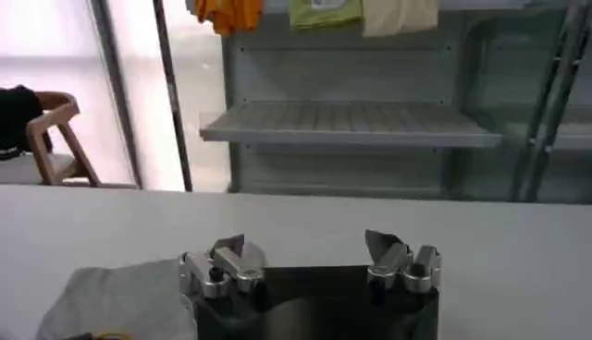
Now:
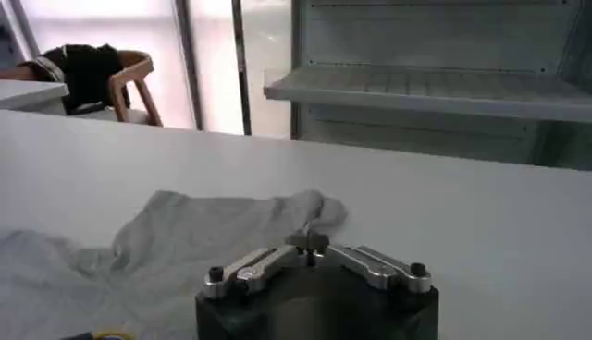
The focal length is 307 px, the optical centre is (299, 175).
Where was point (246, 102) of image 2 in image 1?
[182, 146]
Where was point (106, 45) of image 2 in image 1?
[21, 87]
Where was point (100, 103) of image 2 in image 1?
[14, 149]
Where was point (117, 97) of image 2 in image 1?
[37, 143]
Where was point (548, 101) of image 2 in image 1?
[447, 130]
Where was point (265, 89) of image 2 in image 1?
[202, 131]
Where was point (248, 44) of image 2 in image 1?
[180, 85]
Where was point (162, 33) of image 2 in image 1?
[87, 73]
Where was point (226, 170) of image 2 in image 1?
[165, 231]
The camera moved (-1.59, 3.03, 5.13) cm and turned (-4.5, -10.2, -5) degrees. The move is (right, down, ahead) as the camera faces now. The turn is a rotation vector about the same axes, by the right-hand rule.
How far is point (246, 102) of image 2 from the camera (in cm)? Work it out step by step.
In image 1: (182, 146)
Lens distortion: small
With the camera's turn undone = (182, 146) rotated by (4.5, 10.2, 5) degrees = (244, 116)
Disparity in y = 116 − 102 = 14 px
Pixels from centre = 116 − 175 = -59 px
Depth = (focal length × move down − pixels from centre × move ahead) / disparity = (307 × 3.03 − (-59) × 5.13) / 14 = (930.21 − (-302.67)) / 14 = 1232.88 / 14 = 88.1 cm
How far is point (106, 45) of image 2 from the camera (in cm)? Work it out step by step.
In image 1: (21, 87)
Lens distortion: small
With the camera's turn undone = (21, 87) rotated by (4.5, 10.2, 5) degrees = (110, 54)
Disparity in y = 54 − 45 = 9 px, too small to triangulate
Depth ≈ 160.1 cm
